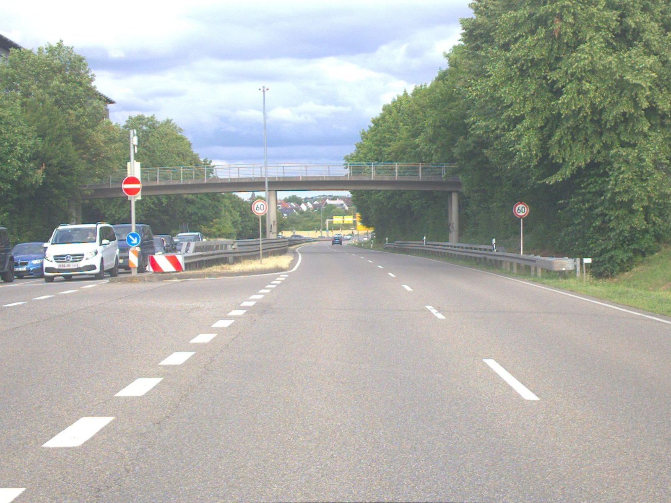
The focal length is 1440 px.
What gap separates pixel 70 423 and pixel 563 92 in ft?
130

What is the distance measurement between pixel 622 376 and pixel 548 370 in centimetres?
95

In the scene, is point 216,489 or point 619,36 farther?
point 619,36

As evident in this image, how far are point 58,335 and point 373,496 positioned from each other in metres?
13.1

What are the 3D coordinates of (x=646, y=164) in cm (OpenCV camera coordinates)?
(991, -276, 4567)

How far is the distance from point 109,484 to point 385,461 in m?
1.83

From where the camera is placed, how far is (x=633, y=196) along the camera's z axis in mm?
46284

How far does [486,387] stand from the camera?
1410 centimetres

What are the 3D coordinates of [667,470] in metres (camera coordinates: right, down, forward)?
(2.14, 1.41, 9.26)

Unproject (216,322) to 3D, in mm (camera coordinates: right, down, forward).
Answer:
(-1953, 1148, 23603)

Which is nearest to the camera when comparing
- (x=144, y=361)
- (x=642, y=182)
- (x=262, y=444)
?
(x=262, y=444)

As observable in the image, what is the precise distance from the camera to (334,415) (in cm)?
1174

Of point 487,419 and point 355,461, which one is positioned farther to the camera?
point 487,419

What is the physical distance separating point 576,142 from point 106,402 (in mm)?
36525

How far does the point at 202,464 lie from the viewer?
9.35m

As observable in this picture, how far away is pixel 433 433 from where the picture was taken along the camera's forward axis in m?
10.7

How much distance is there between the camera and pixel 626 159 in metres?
46.1

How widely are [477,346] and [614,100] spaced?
2837 centimetres

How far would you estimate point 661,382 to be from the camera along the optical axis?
1448 cm

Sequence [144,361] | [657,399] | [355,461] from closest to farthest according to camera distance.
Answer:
[355,461] < [657,399] < [144,361]

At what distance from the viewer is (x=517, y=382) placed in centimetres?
1435

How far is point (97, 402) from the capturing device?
1264 cm
